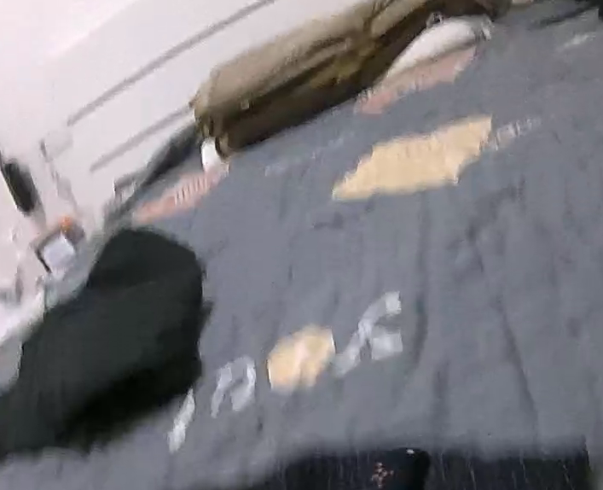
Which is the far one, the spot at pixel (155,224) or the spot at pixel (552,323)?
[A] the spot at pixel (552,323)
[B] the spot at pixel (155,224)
B

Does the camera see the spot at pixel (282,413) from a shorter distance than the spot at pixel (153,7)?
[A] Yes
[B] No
A

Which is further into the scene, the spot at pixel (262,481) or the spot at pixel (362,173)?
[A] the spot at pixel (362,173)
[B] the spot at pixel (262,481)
A

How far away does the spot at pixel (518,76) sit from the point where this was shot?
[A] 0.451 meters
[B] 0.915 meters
B

